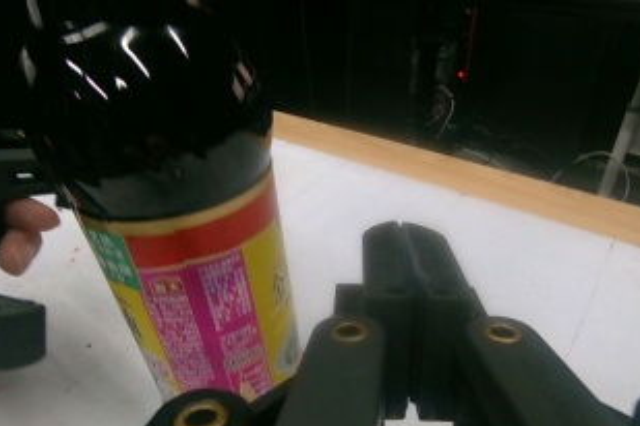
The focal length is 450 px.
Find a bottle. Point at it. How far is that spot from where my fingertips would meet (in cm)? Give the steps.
Where the fingertips would meet: at (399, 274), depth ≈ 11.2 cm
Bottle: at (152, 112), depth ≈ 10.4 cm
Forward = object depth - fingertip depth = 10.4 - 11.2 = -0.8 cm
Right of the fingertips ≈ -5.8 cm
Down from the fingertips ≈ -3.8 cm
Straight-line distance = √(forward² + right² + down²) = √((-0.8)² + (-5.8)² + (-3.8)²) = 7.0 cm
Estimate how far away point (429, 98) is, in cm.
180.2
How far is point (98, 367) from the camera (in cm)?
24.5
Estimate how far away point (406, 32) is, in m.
1.425
